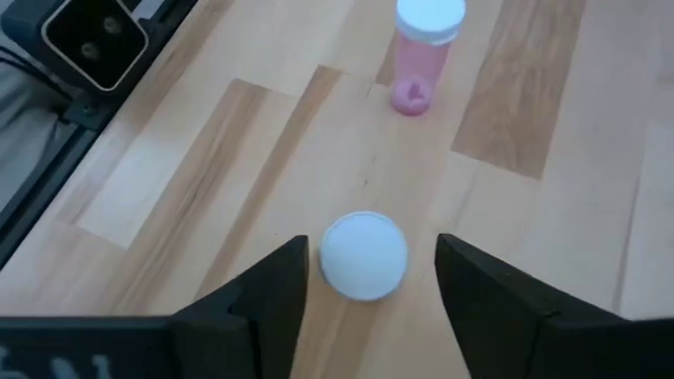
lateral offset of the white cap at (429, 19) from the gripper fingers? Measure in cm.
I'd say 2.3 centimeters to the right.
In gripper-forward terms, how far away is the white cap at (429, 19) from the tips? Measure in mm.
Around 48 millimeters forward.
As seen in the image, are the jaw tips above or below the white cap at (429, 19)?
The jaw tips appear below the white cap at (429, 19) in the image.
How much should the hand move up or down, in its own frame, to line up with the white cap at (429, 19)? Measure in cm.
You'd move 7.1 centimeters up.
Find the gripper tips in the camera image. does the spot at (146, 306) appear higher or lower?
The spot at (146, 306) is lower in the camera image.
